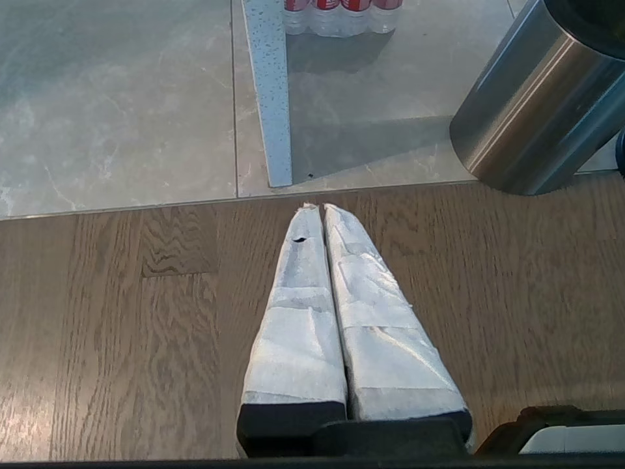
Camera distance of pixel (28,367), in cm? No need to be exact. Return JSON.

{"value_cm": 65}

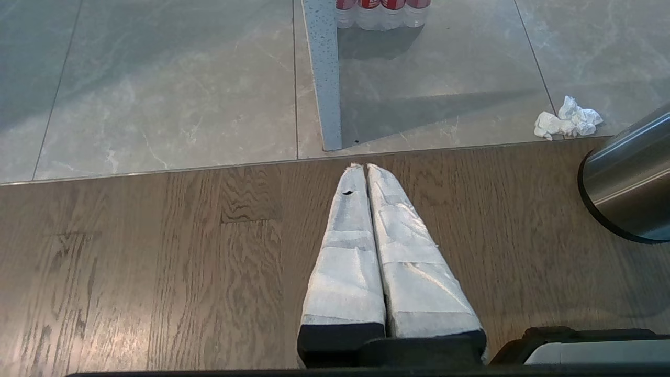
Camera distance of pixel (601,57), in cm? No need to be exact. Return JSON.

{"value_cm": 86}

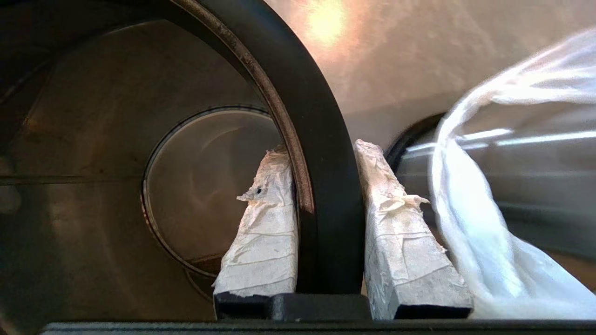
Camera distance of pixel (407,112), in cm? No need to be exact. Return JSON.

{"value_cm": 42}

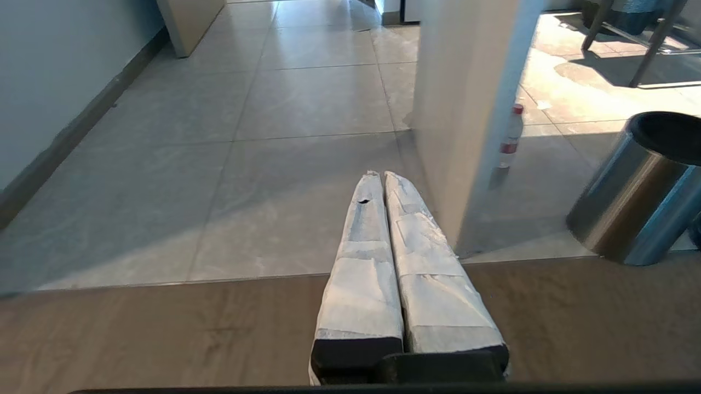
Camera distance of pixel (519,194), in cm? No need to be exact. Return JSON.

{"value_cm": 110}

